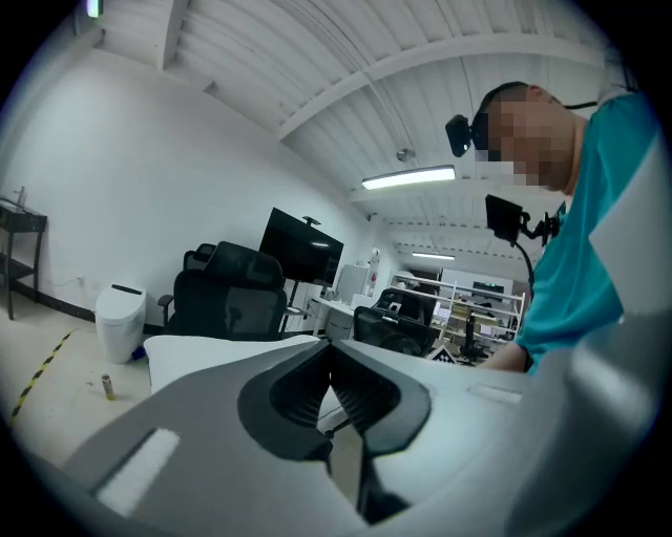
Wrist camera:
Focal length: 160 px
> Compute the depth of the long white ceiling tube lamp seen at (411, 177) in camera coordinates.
1.56 m
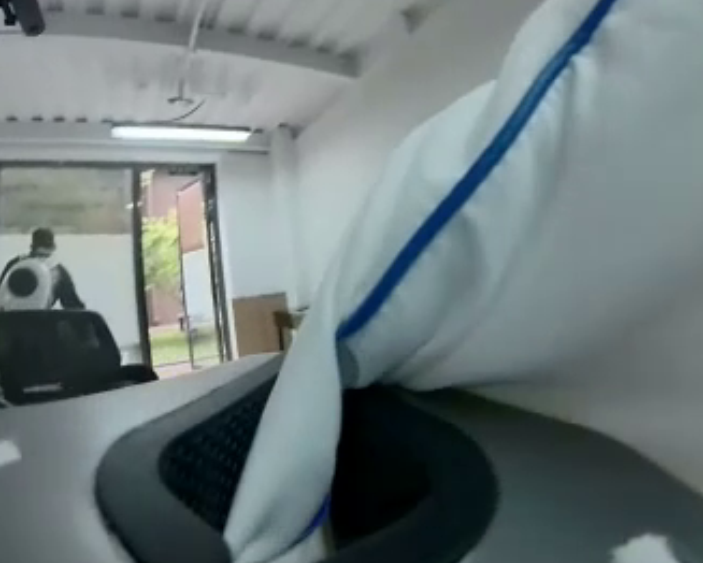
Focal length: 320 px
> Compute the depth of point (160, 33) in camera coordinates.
1.42 m
